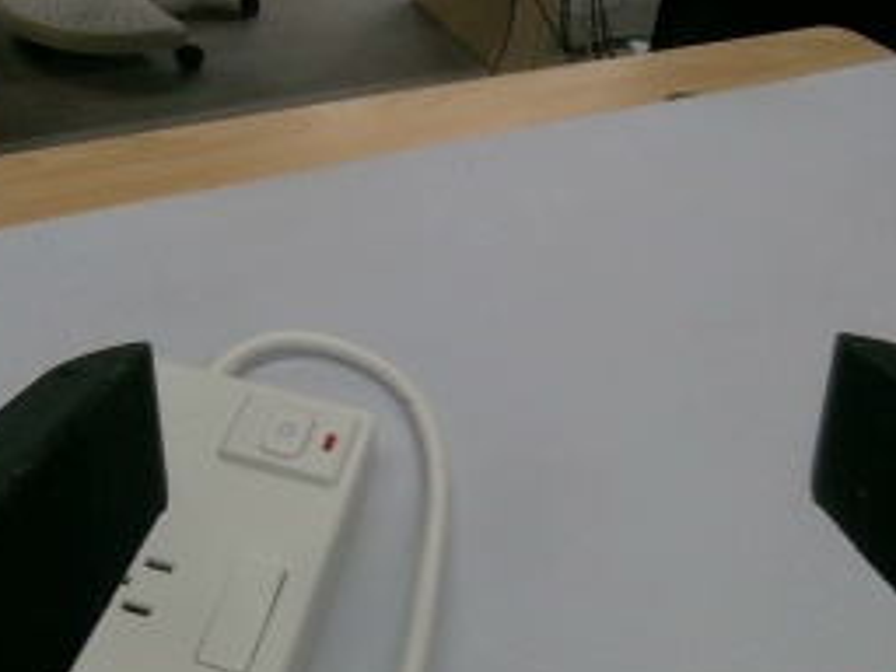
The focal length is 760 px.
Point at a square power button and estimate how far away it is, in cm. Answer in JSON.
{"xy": [292, 435], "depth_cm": 23.8}
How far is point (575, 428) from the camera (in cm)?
28.6
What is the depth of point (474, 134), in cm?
47.4
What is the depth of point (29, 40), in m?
1.642
